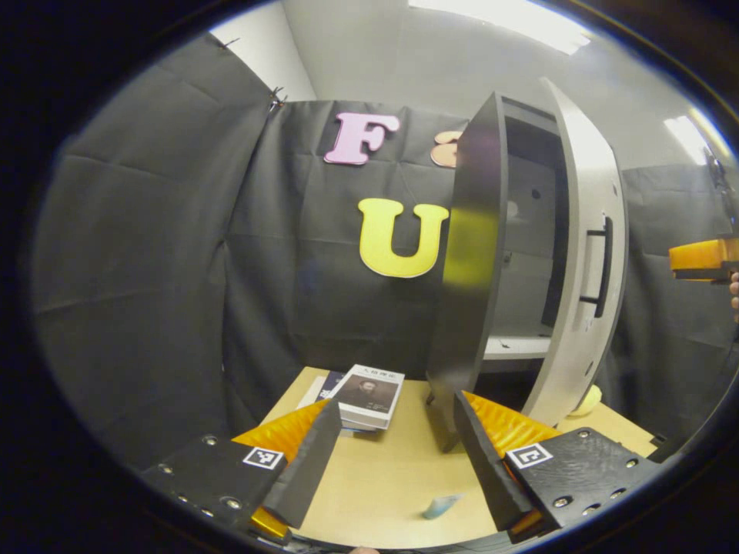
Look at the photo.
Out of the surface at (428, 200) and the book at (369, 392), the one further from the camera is the surface at (428, 200).
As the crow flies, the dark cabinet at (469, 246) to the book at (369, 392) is 50.4 centimetres.
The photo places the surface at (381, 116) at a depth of 96.6 centimetres.
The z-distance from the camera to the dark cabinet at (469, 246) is 54.1 centimetres.
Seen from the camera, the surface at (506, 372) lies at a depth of 69.8 centimetres.
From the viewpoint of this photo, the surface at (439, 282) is 92.0 centimetres away.
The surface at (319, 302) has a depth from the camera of 93.3 centimetres.
